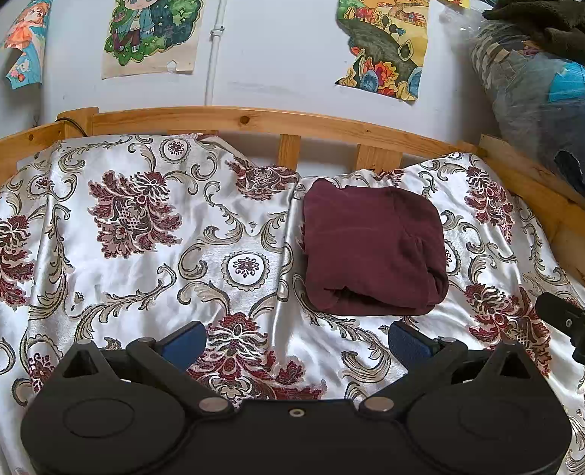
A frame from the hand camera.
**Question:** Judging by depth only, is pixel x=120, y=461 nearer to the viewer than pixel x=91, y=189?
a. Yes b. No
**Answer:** a. Yes

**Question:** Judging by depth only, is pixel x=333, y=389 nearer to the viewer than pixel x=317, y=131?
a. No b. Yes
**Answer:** b. Yes

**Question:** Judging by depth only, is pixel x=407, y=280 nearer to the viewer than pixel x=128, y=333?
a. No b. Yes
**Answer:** a. No

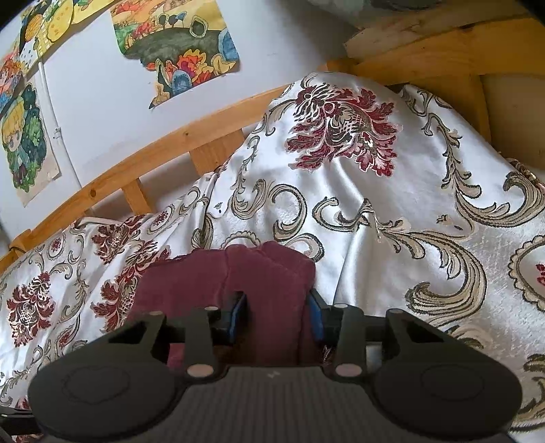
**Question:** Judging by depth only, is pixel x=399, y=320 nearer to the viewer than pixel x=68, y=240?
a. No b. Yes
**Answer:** b. Yes

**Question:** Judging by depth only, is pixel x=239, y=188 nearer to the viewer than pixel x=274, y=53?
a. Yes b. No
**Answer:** a. Yes

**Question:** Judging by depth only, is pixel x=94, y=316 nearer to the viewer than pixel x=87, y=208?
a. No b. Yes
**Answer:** b. Yes

